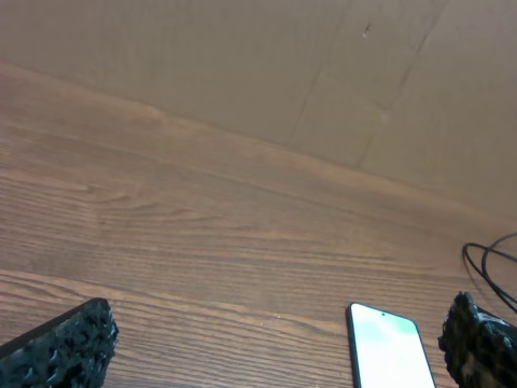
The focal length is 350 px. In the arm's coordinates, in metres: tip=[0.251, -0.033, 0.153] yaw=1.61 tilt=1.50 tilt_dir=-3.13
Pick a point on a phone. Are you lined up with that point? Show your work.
Phone: pixel (387, 349)
Going straight down, the gripper lands: below the image
Offset right in the image ≈ 0.162 m
Offset up in the image ≈ 0.136 m
Image right, in the arm's axes = (cos(yaw), sin(yaw)) = (cos(1.61), sin(1.61)) = (-0.039, 0.999)
Image up, in the arm's axes = (-sin(yaw), cos(yaw)) = (-0.999, -0.039)
Move = offset right × image right + offset up × image up = 0.162 × (-0.039, 0.999) + 0.136 × (-0.999, -0.039) = (-0.142, 0.157) m
Goal = tip + move = (0.251, -0.033) + (-0.142, 0.157) = (0.109, 0.124) m
Length of the move = √((-0.142)² + 0.157²) = 0.212 m
Lined up (within 0.02 m)? 0.212 ≥ 0.02, so no
